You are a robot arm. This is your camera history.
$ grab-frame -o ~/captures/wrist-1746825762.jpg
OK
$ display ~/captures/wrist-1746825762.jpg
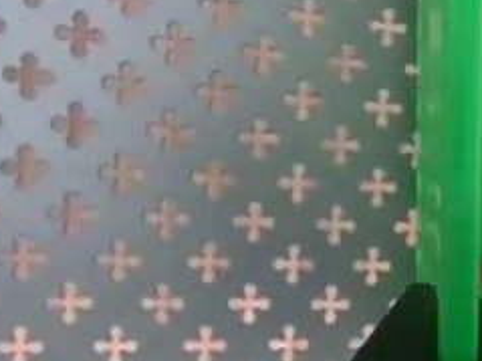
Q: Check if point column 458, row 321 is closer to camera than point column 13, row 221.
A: Yes
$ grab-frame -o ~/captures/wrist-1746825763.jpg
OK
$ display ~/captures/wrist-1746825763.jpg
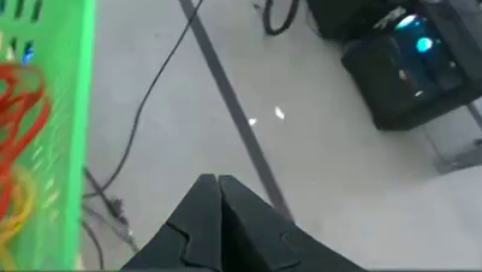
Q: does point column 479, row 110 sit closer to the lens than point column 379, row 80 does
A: No
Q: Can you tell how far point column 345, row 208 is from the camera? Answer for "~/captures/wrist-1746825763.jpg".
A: 1735 mm
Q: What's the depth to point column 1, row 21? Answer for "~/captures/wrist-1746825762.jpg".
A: 227 mm
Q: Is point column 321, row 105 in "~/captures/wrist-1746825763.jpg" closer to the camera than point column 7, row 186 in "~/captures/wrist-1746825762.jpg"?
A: No
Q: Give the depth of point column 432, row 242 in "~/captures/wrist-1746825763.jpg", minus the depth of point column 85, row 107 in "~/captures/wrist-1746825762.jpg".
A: 1742 mm
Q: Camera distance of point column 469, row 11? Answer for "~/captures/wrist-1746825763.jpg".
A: 1886 mm
